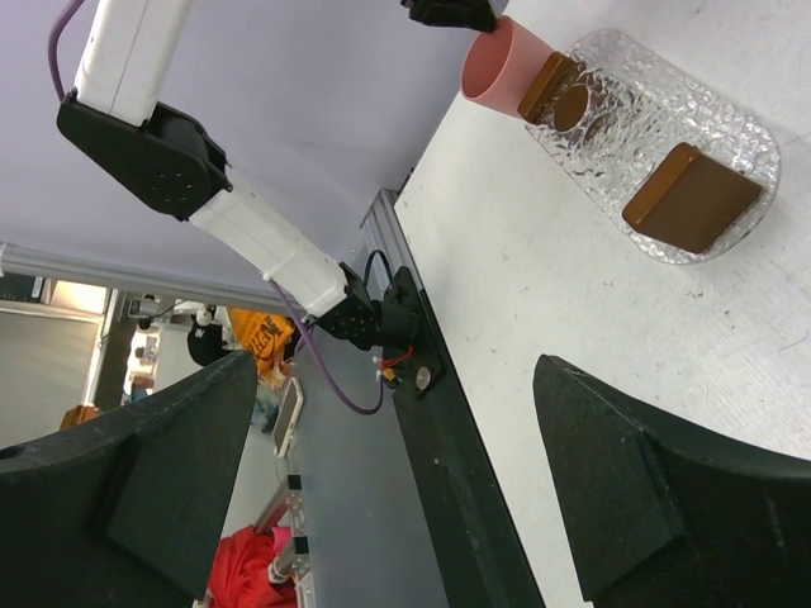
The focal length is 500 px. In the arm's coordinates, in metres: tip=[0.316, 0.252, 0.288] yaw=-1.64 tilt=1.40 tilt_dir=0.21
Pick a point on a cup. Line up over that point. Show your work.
Cup: pixel (485, 70)
Spot straight below the gripper: right of the image
Error right in the image ≈ -0.151 m
Error up in the image ≈ 0.362 m
Image right, in the arm's axes = (cos(yaw), sin(yaw)) = (cos(-1.64), sin(-1.64)) = (-0.069, -0.998)
Image up, in the arm's axes = (-sin(yaw), cos(yaw)) = (0.998, -0.069)
Move = error right × image right + error up × image up = -0.151 × (-0.069, -0.998) + 0.362 × (0.998, -0.069) = (0.372, 0.126) m
Target = tip + move = (0.316, 0.252) + (0.372, 0.126) = (0.688, 0.378) m
Distance to move = √(0.372² + 0.126²) = 0.393 m
Lined up before moving (within 0.02 m)? 0.393 ≥ 0.02, so no
